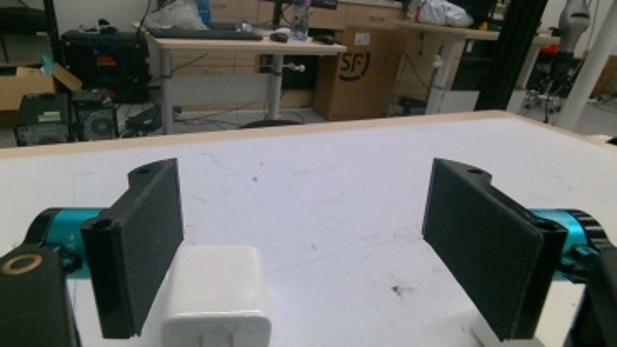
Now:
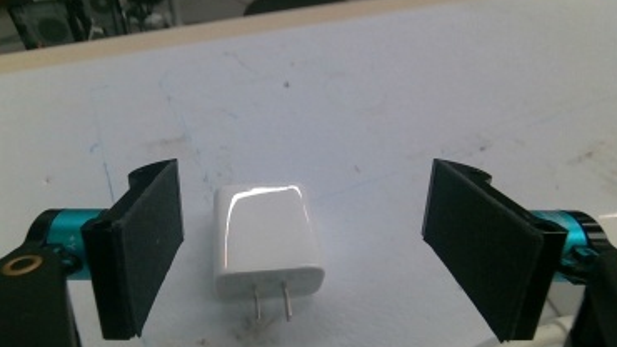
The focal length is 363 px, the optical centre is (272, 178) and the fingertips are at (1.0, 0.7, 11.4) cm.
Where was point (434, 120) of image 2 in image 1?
[387, 210]
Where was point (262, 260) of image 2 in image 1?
[210, 308]
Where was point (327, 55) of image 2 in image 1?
[293, 158]
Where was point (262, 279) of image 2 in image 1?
[209, 329]
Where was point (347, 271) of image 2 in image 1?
[298, 335]
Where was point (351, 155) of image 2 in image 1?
[308, 236]
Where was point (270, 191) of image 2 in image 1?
[228, 248]
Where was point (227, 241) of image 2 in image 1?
[180, 285]
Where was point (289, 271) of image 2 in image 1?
[236, 319]
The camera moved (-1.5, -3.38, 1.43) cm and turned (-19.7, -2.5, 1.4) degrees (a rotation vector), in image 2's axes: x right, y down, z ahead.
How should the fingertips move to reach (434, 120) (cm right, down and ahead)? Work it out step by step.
Match in image 1: (387, 210)
Lens distortion: small
Corrected for the turn = (387, 210) rotated by (19.7, 2.5, -1.4) degrees = (408, 79)
Parallax in y = 79 − 120 = -41 px
Pixels from centre = 79 − 178 = -99 px
Depth = (focal length × move down − pixels from centre × move ahead) ÷ parallax = (363 × (-3.38) − (-99) × 1.43) ÷ (-41) = (-1226.94 − (-141.57)) ÷ (-41) = -1085.37 ÷ (-41) = 26.5 cm
Right of the camera = (x − centre x) × depth ÷ focal length = (434 − 272) × 26.5 ÷ 363 = 11.8 cm
Down from the camera = (y − centre y) × depth ÷ focal length = (120 − 178) × 26.5 ÷ 363 = -4.2 cm
From the fingertips = (right, down, depth) − fingertips = (11.8, -4.2, 26.5) − (1.0, 0.7, 11.4) = (10.8, -4.9, 15.1) cm
Would the fingertips close on that exact spot? no
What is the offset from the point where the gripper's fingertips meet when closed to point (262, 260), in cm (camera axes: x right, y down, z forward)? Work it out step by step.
Match in image 1: (210, 308)
Lens distortion: small
Corrected for the turn = (210, 308) rotated by (19.7, 2.5, -1.4) degrees = (231, 179)
Parallax in y = 179 − 260 = -81 px
Pixels from centre = 179 − 178 = 1 px
Depth = (focal length × move down − pixels from centre × move ahead) ÷ parallax = (363 × (-3.38) − 1 × 1.43) ÷ (-81) = (-1226.94 − 1.43) ÷ (-81) = -1228.37 ÷ (-81) = 15.2 cm
Right of the camera = (x − centre x) × depth ÷ focal length = (262 − 272) × 15.2 ÷ 363 = -0.4 cm
Down from the camera = (y − centre y) × depth ÷ focal length = (260 − 178) × 15.2 ÷ 363 = 3.4 cm
From the fingertips = (right, down, depth) − fingertips = (-0.4, 3.4, 15.2) − (1.0, 0.7, 11.4) = (-1.4, 2.7, 3.8) cm
Would the fingertips close on that exact spot? no
